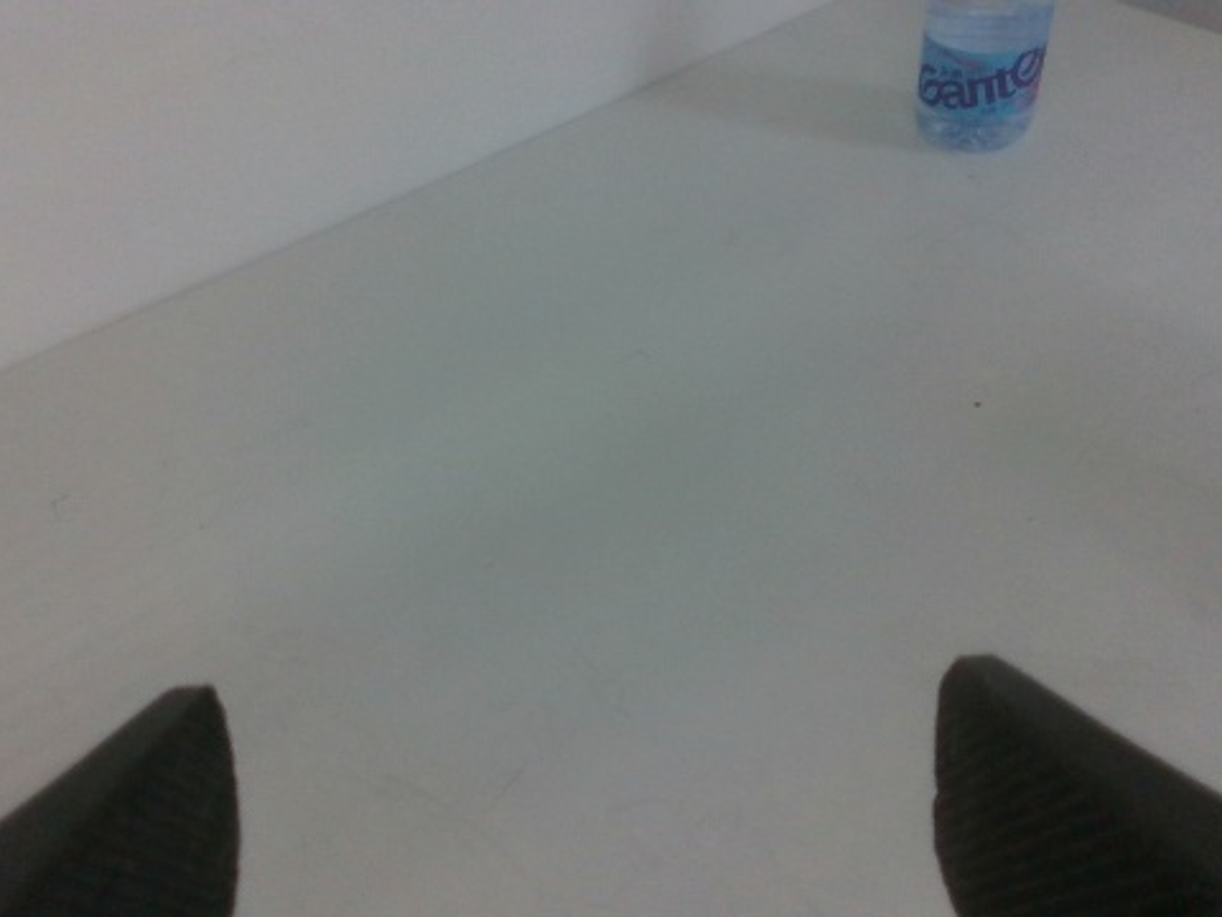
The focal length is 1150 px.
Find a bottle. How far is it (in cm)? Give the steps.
Pixel: (994, 98)
Edges: (920, 75), (1039, 75)
Span in the image = 1039 - 920 = 119 px
Actual span ~ 6.2 cm
Depth = focal length * actual span / span in the image = 1150 * 6.2 / 119 = 59.9 cm
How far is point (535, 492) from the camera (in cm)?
50.6
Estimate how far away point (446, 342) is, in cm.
59.9
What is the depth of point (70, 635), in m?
0.48
